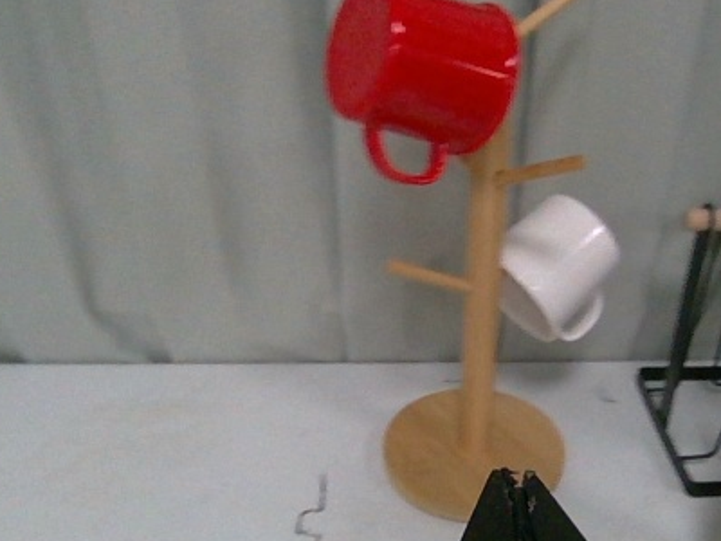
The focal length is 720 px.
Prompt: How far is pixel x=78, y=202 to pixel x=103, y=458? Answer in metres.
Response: 0.178 metres

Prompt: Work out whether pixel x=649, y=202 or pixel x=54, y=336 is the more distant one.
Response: pixel x=54, y=336

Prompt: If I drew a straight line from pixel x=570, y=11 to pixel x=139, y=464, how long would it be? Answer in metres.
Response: 0.404 metres

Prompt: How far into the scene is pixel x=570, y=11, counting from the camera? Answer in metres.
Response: 0.416 metres

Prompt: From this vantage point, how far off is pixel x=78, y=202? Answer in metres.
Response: 0.517 metres

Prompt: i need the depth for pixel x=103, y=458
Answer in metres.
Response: 0.512 metres

